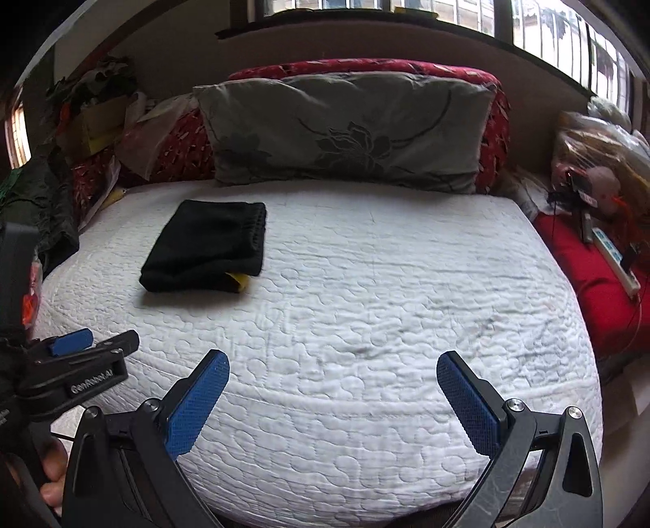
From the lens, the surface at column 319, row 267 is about 0.32 metres away.
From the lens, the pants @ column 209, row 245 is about 0.28 metres away.
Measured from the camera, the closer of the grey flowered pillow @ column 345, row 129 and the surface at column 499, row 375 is the surface at column 499, row 375.
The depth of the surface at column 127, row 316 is 0.26 metres.
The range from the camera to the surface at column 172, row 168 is 0.62 metres.
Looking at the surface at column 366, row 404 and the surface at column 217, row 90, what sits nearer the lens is the surface at column 366, row 404.
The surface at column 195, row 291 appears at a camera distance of 0.29 metres.
